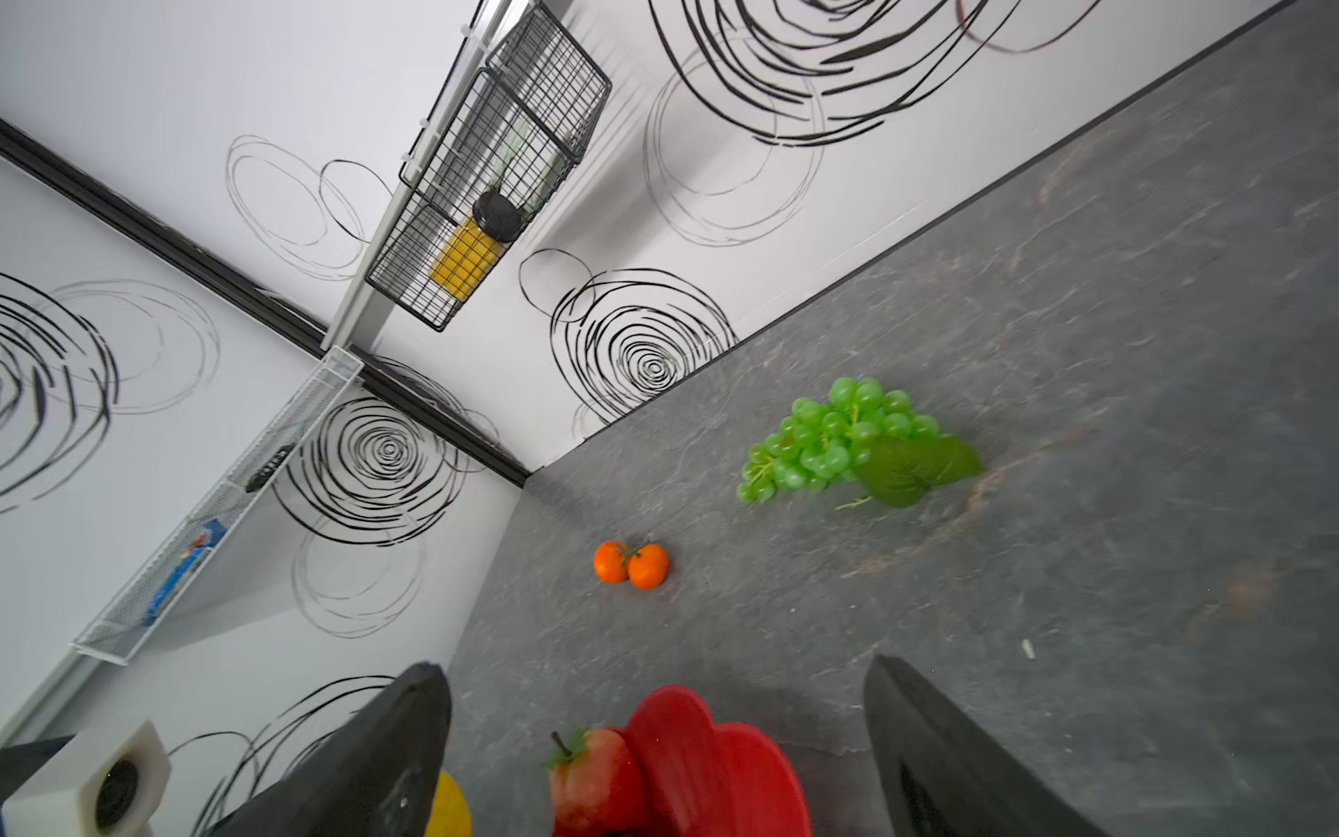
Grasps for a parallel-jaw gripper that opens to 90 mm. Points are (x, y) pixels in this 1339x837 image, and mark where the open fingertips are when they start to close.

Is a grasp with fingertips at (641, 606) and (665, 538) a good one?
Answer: Yes

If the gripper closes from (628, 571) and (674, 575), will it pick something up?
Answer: No

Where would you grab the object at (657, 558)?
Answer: [[635, 545], [647, 600]]

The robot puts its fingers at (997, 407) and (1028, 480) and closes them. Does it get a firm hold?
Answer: No

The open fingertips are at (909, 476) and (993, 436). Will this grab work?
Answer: No

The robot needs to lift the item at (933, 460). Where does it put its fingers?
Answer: [[872, 510], [932, 429]]

